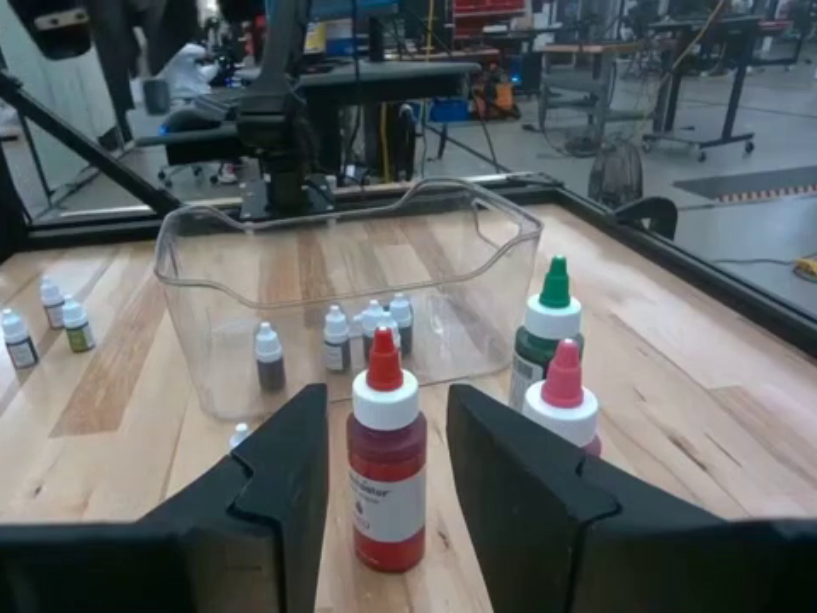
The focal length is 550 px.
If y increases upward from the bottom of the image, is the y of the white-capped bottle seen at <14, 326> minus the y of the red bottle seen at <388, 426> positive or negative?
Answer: Positive.
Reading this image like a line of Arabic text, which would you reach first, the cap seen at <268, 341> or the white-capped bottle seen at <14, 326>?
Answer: The cap.
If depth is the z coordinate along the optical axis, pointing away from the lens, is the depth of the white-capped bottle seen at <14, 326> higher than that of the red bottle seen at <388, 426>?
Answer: Yes.
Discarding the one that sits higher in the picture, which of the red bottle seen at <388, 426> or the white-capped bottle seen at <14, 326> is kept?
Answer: The red bottle.
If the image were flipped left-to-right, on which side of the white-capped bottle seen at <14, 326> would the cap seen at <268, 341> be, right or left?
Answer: Left.
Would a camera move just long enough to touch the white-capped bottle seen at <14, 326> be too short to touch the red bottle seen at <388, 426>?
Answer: No.
